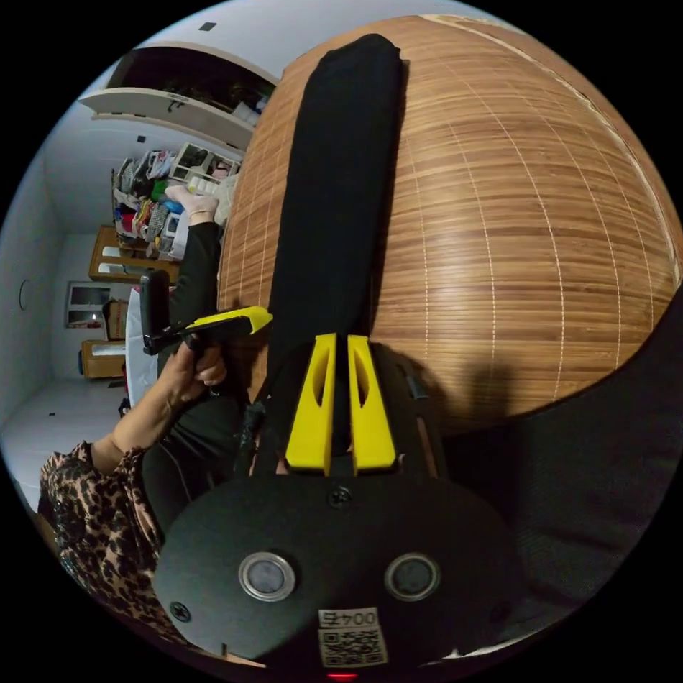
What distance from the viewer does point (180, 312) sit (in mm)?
442

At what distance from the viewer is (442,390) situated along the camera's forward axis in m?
0.18

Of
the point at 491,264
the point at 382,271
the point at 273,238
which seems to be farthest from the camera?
the point at 273,238

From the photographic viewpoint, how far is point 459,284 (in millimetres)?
171

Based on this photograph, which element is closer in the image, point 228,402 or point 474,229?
point 474,229

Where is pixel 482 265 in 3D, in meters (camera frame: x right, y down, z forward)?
(0.133, -0.073, 0.157)

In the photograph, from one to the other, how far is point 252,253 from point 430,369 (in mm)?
388

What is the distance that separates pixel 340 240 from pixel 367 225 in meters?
0.04

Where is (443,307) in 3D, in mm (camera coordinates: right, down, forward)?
(99, -34, 180)

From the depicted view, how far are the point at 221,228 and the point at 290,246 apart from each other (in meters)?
0.62

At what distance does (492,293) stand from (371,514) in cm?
19.5

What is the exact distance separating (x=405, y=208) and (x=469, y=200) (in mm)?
73

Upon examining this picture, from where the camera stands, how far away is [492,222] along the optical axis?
0.478ft

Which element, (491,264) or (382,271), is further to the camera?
(382,271)

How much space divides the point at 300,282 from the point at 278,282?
0.04m

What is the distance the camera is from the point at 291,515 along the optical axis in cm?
4.0

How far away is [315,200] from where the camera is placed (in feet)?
0.75

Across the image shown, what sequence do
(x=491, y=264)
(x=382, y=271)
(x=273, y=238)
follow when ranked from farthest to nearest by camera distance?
(x=273, y=238) → (x=382, y=271) → (x=491, y=264)

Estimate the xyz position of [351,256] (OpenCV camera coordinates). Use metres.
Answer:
(0.011, -0.095, 0.215)

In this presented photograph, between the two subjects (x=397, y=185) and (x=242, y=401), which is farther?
(x=242, y=401)

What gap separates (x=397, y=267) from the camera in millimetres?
206

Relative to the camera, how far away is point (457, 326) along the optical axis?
0.17 m

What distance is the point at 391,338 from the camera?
0.21 m
